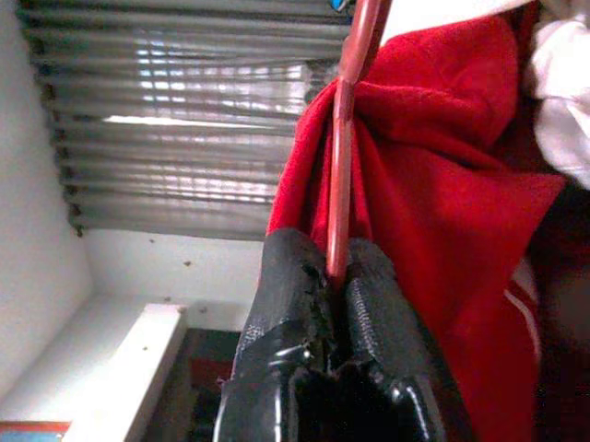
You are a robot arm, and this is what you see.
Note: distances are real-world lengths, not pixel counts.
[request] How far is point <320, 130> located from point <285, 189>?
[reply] 0.8 inches
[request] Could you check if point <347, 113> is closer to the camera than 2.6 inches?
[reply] Nope
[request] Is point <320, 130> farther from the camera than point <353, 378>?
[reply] Yep
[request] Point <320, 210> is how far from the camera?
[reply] 4.1 inches
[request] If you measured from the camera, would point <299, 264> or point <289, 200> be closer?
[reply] Point <299, 264>
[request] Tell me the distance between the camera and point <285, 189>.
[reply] 4.3 inches
